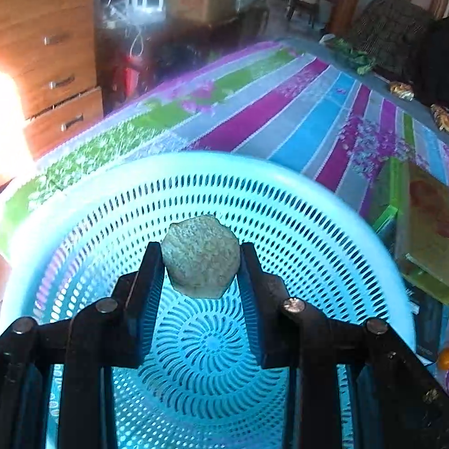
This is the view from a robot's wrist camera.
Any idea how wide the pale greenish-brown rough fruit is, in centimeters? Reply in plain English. Somewhere near 3.0cm.
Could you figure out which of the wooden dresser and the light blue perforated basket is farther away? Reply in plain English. The wooden dresser is the farther one.
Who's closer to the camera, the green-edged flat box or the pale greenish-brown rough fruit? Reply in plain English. It's the pale greenish-brown rough fruit.
